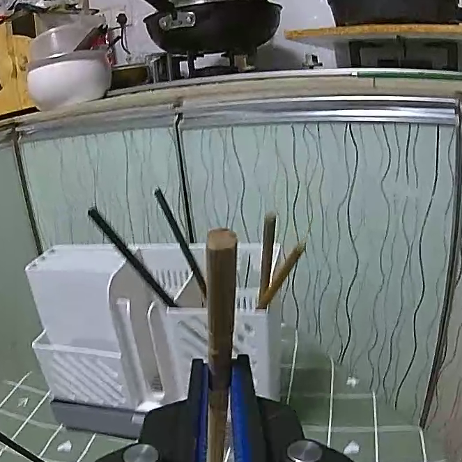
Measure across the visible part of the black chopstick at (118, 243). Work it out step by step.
Real span ~ 10.1 cm
Edges: (89, 208), (172, 307)
Span in pixels = sqrt((172 - 89)**2 + (307 - 208)**2) = 129 px
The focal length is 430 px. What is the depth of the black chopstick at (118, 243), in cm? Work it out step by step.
Distance from the camera = focal length * real span / span in pixels = 430 * 10.1 / 129 = 33.7 cm
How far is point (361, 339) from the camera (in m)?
0.690
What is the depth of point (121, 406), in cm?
40.4
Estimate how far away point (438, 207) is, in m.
0.540
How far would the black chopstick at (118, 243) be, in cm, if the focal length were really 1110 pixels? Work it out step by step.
Distance from the camera = focal length * real span / span in pixels = 1110 * 10.1 / 129 = 86.9 cm
